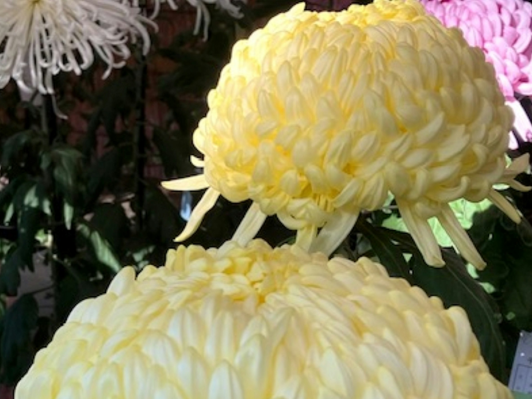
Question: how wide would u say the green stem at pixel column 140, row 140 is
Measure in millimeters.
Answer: 8 millimeters, roughly.

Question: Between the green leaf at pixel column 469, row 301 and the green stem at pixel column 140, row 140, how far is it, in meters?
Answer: Roughly 0.460 meters in a straight line.

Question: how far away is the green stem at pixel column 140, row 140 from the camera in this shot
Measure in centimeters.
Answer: The green stem at pixel column 140, row 140 sits about 103.3 centimeters away.

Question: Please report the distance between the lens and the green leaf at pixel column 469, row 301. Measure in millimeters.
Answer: Estimated at 621 millimeters.

